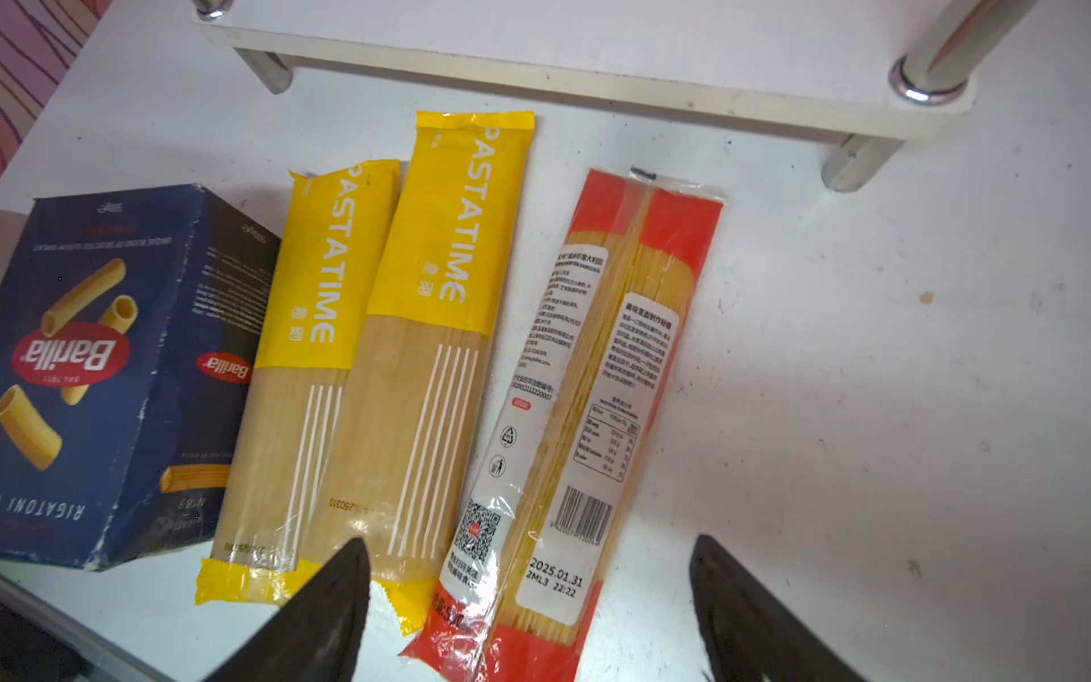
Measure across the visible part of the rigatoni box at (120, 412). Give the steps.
Actual size: about 19.9 cm
Edge pixels: (100, 569), (149, 189)
Size in the image = sqrt((149 - 100)^2 + (569 - 189)^2) = 383 px
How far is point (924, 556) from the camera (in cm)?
18.8
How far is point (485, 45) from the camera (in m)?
0.234
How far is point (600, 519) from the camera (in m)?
0.196
